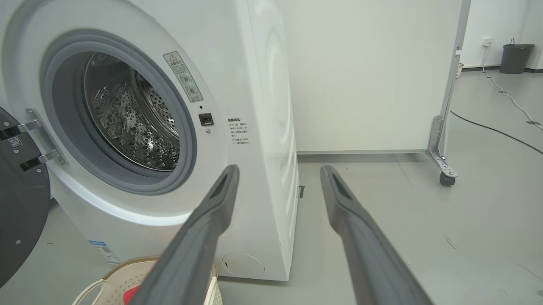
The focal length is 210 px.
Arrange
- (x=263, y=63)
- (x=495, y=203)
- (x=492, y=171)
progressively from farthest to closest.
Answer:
(x=492, y=171) > (x=495, y=203) > (x=263, y=63)

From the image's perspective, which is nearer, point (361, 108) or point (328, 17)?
point (328, 17)

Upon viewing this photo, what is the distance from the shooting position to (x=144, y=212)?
47.0cm

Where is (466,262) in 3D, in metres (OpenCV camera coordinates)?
(0.496, 0.236, 0.488)

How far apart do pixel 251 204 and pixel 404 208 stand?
56.8 cm

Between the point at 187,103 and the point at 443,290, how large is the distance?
0.66m

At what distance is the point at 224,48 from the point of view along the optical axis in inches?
10.44

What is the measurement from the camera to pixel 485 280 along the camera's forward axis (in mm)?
442

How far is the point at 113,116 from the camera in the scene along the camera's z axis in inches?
20.80

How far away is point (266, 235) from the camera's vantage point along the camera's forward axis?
16.53 inches

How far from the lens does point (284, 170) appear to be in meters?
0.50

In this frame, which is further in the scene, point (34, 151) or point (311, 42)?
point (311, 42)

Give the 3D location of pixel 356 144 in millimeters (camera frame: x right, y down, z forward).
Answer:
(374, -100, 868)

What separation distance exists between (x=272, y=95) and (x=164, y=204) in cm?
32.1

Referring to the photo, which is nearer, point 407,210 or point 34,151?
point 34,151

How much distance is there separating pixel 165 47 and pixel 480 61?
132.33 inches

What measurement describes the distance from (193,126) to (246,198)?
15.2 cm

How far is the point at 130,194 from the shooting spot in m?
0.46

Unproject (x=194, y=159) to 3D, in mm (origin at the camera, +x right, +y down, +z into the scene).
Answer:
(-131, -15, 377)

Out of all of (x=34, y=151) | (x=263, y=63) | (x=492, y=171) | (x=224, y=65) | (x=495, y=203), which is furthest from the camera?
(x=492, y=171)

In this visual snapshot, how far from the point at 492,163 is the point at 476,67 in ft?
7.72

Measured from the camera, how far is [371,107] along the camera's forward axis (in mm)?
781

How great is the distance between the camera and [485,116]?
118.6 cm
